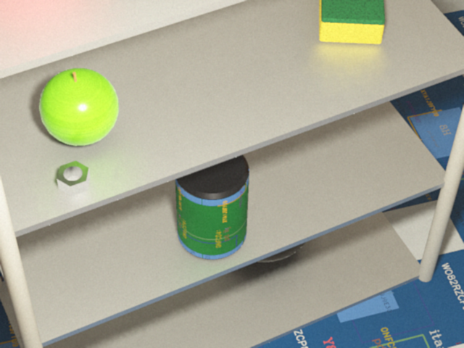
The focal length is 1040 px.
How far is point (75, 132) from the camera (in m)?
0.91
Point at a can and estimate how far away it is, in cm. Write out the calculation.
Location: (213, 209)
Edge pixels: (176, 209), (247, 206)
Size in the image = √((247 - 176)² + (209 - 206)²) = 71 px
Actual size ≈ 7.2 cm
Depth = focal length · actual size / size in the image = 1040 · 7.2 / 71 = 105.5 cm
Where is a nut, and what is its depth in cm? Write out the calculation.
Location: (70, 172)
Edge pixels: (71, 162), (76, 194)
Size in the image = √((76 - 71)² + (194 - 162)²) = 32 px
Actual size ≈ 3.0 cm
Depth = focal length · actual size / size in the image = 1040 · 3.0 / 32 = 97.5 cm
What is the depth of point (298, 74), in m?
1.01
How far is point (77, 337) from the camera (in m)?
1.25
